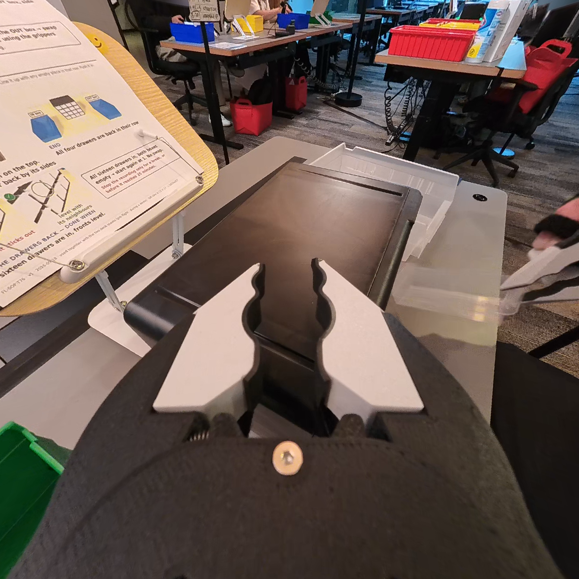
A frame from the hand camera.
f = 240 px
camera distance the spot at pixel (495, 167) minus the spot at pixel (524, 82) ... 0.7 meters
camera distance the spot at pixel (348, 22) minus the spot at pixel (499, 203) ... 2.5 meters
camera distance the spot at pixel (393, 105) minus the spot at pixel (490, 75) ... 2.1 meters
